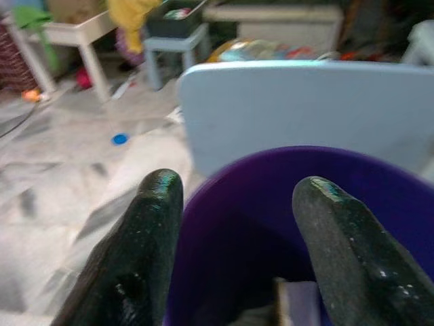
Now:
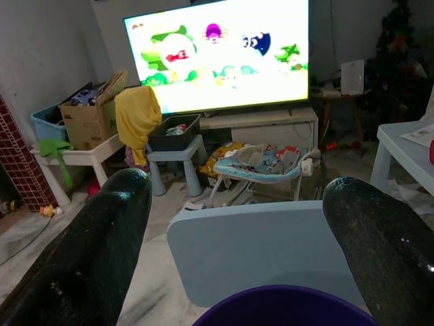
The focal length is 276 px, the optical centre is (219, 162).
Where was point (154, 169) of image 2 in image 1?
[150, 60]
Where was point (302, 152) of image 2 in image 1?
[318, 53]
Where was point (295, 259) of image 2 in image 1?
[327, 132]
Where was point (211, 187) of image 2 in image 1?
hidden
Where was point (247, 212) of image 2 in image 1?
[281, 66]
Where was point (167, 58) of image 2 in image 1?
out of view
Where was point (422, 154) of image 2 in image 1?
out of view
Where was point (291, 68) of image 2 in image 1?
out of view
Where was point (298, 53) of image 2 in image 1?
out of view
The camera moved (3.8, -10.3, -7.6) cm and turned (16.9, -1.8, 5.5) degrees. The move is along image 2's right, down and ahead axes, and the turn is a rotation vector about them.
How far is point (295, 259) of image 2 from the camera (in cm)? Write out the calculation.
Match in image 1: (327, 132)
Lens distortion: small
Without the rotation = (327, 132) rotated by (-16.9, 1.8, -5.5) degrees = (338, 203)
Shift in y = 203 - 259 = -56 px
Pixels from centre = 203 - 162 = 41 px
Depth = (focal length * move down - pixels from centre * move ahead) / shift = (276 * (-10.3) - 41 * (-7.6)) / (-56) = (-2842.8 - (-311.6)) / (-56) = -2531.2 / (-56) = 45.2 cm
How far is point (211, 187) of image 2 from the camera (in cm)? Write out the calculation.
Match in image 1: hidden, so can't triangulate
Estimated depth ~ 163.1 cm
